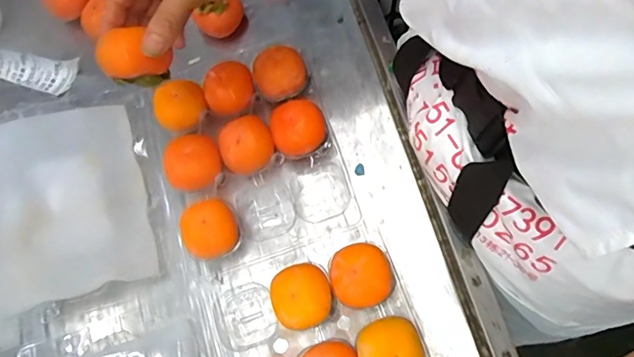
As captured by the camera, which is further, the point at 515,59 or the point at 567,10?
the point at 515,59

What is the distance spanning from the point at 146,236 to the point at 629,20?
415 millimetres

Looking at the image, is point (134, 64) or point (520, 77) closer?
point (520, 77)

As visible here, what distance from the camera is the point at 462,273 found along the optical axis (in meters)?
0.409

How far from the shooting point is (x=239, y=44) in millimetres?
535

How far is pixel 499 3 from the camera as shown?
0.715 feet

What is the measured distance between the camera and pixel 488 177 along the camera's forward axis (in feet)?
1.053

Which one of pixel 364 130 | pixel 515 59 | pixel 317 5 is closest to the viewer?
pixel 515 59

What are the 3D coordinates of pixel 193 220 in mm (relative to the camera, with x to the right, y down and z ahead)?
(-112, 38, 423)

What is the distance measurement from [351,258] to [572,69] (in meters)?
0.252

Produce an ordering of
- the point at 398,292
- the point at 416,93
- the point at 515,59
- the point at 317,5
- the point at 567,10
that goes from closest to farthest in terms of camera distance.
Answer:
1. the point at 567,10
2. the point at 515,59
3. the point at 416,93
4. the point at 398,292
5. the point at 317,5

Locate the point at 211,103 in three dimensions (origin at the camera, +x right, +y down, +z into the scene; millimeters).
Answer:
(-107, -76, 476)

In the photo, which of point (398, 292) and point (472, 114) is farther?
point (398, 292)

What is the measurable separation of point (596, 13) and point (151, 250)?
1.316 feet

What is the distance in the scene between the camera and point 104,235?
449mm

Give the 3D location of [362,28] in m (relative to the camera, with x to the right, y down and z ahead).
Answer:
(0.050, -0.166, 0.517)

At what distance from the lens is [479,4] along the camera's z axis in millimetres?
233

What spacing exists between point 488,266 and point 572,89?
0.226 meters

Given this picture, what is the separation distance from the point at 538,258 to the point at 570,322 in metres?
0.087

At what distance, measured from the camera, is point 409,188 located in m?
0.456

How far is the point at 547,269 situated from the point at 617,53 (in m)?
0.201

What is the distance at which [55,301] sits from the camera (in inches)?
16.37

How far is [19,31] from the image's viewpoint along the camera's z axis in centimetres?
60.1
